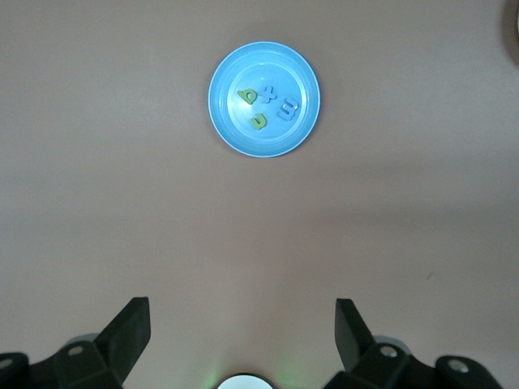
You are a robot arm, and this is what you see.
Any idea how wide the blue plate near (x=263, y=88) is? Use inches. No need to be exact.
about 8 inches
